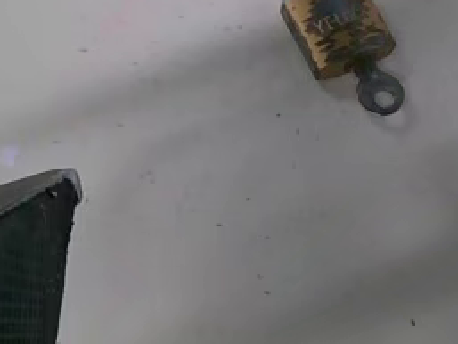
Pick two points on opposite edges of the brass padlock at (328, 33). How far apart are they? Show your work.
Physical size ~ 2.1 cm
Opposite edges: (300, 49), (377, 7)
Apparent size = sqrt((377 - 300)**2 + (49 - 7)**2) = 88 px
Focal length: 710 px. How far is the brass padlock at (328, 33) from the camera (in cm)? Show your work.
Depth = focal length * physical size / apparent size = 710 * 2.1 / 88 = 16.9 cm
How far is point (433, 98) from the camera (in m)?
0.174
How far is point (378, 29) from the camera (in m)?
0.166
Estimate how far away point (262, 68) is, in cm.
17.7
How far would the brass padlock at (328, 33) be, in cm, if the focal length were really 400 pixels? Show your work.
Depth = focal length * physical size / apparent size = 400 * 2.1 / 88 = 9.5 cm
